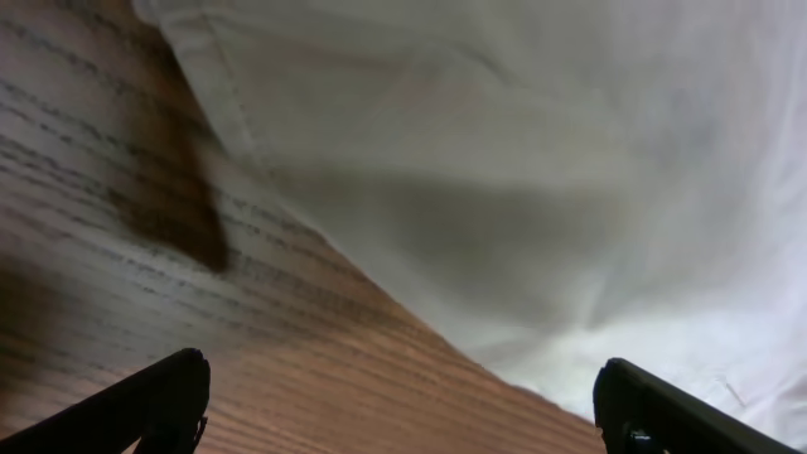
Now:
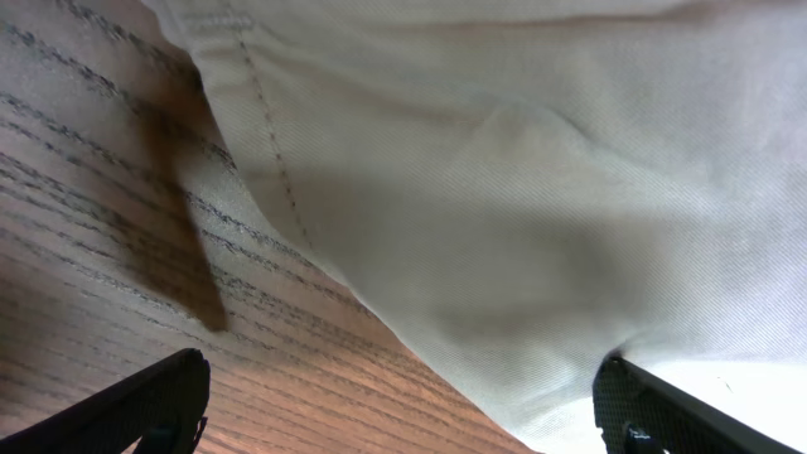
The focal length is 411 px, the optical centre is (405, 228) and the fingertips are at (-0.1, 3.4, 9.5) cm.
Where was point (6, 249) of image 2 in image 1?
[11, 226]
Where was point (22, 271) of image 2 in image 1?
[25, 248]
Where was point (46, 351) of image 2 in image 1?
[52, 325]
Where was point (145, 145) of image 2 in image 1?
[129, 120]
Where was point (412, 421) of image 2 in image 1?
[401, 381]
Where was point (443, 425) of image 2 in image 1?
[431, 384]
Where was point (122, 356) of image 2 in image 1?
[125, 327]
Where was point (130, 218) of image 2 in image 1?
[120, 192]
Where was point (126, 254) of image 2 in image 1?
[120, 225]
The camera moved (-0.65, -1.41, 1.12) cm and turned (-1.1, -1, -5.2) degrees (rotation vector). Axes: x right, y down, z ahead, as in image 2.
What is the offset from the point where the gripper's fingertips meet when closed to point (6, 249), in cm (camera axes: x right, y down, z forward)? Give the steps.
Same point in image 1: (11, 226)
Lens distortion: small
With the camera's turn undone = (11, 226) rotated by (1.1, 1, 5.2) degrees = (26, 183)
Shift in y = 183 - 249 = -66 px
Pixels from centre = 183 - 228 = -45 px
Depth = (focal length × move down - pixels from centre × move ahead) / shift = (411 × (-1.41) - (-45) × 1.12) / (-66) = (-579.51 - (-50.4)) / (-66) = -529.11 / (-66) = 8.0 cm
Right of the camera = (x - centre x) × depth / focal length = (6 - 405) × 8.0 / 411 = -7.8 cm
Down from the camera = (y - centre y) × depth / focal length = (249 - 228) × 8.0 / 411 = 0.4 cm
From the fingertips = (right, down, depth) - fingertips = (-7.8, 0.4, 8.0) - (-0.1, 3.4, 9.5) = (-7.7, -3.0, -1.5) cm
Between the fingers? no
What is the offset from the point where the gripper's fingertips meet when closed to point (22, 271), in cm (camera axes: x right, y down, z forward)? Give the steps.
Same point in image 1: (25, 248)
Lens distortion: small
With the camera's turn undone = (25, 248) rotated by (1.1, 1, 5.2) degrees = (38, 206)
Shift in y = 206 - 271 = -65 px
Pixels from centre = 206 - 228 = -22 px
Depth = (focal length × move down - pixels from centre × move ahead) / shift = (411 × (-1.41) - (-22) × 1.12) / (-65) = (-579.51 - (-24.64)) / (-65) = -554.87 / (-65) = 8.5 cm
Right of the camera = (x - centre x) × depth / focal length = (22 - 405) × 8.5 / 411 = -7.9 cm
Down from the camera = (y - centre y) × depth / focal length = (271 - 228) × 8.5 / 411 = 0.9 cm
From the fingertips = (right, down, depth) - fingertips = (-7.9, 0.9, 8.5) - (-0.1, 3.4, 9.5) = (-7.8, -2.5, -1.0) cm
Between the fingers? no
